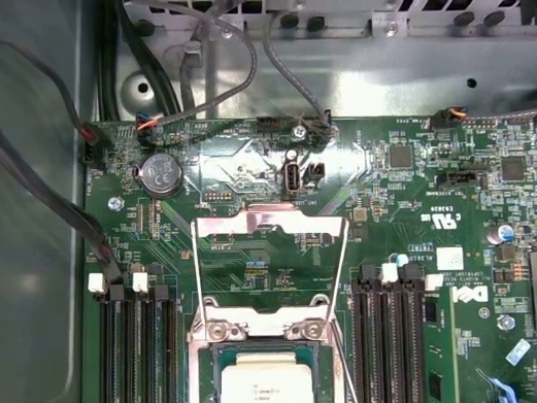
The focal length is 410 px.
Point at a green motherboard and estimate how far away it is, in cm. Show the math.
Location: (442, 213)
Endpoints: (85, 306), (533, 306)
Size in pixels = 533 - 85 = 448 px
True size ≈ 22.5 cm
Depth = focal length * true size / size in pixels = 410 * 22.5 / 448 = 20.6 cm
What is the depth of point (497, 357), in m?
0.201
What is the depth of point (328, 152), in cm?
21.1
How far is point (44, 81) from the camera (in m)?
0.175
